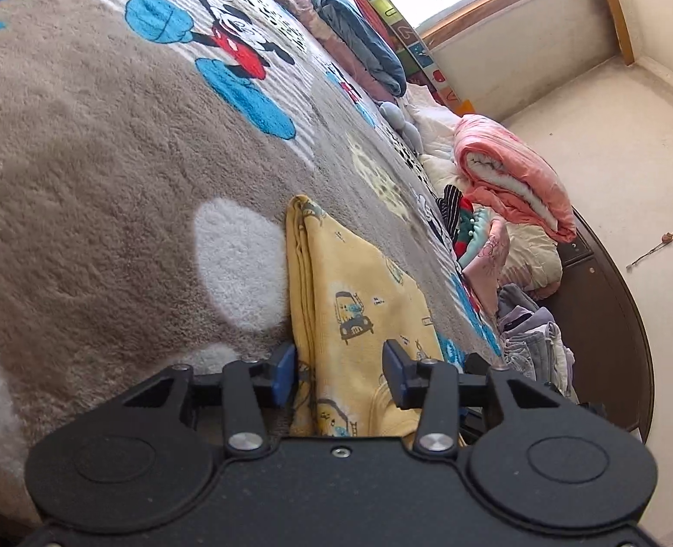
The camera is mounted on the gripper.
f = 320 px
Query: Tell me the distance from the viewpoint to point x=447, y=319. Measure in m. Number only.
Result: 0.384
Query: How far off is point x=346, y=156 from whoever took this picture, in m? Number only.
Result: 0.379
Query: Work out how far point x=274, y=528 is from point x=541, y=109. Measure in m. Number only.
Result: 2.396
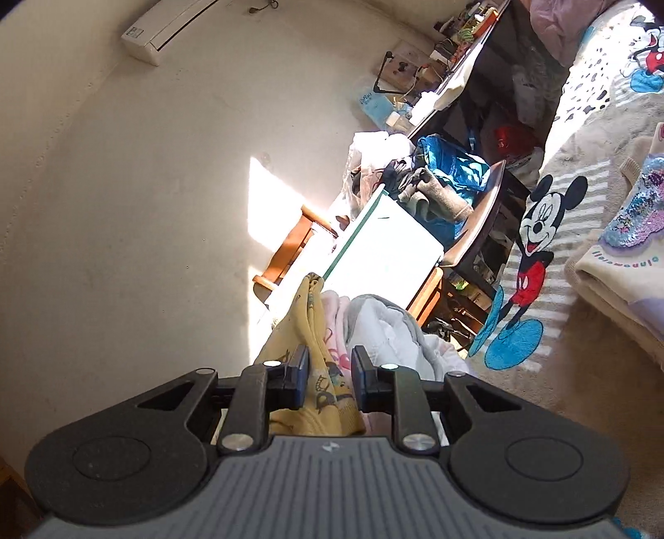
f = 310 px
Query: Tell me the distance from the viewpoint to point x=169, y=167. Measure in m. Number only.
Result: 1.278
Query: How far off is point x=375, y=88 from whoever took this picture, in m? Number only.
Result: 1.288
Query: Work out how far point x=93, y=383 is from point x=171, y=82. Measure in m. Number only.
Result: 1.644
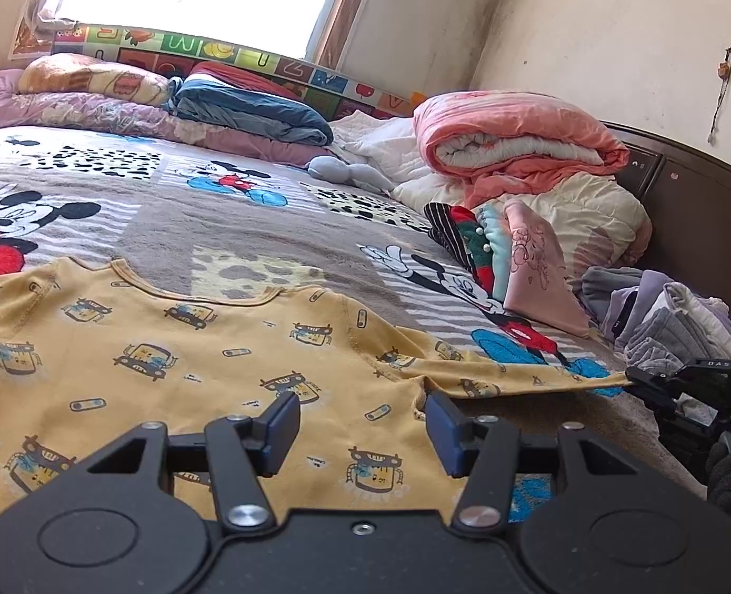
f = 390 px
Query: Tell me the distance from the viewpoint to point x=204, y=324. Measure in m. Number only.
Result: 0.254
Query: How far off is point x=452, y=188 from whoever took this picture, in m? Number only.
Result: 0.988
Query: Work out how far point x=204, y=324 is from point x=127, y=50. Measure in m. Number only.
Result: 1.601
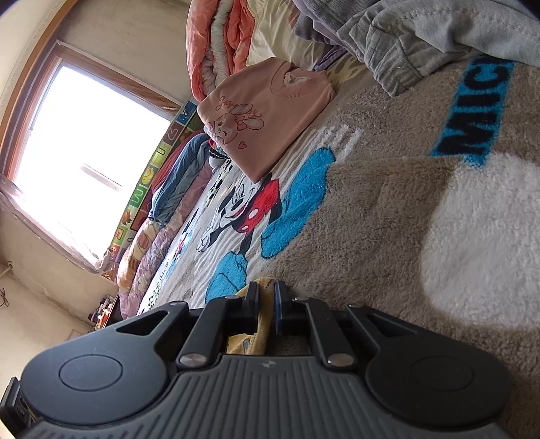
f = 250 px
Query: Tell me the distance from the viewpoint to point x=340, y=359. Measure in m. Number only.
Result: 0.056
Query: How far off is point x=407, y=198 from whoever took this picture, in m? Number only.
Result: 0.100
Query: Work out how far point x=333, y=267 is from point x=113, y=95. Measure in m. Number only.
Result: 2.089
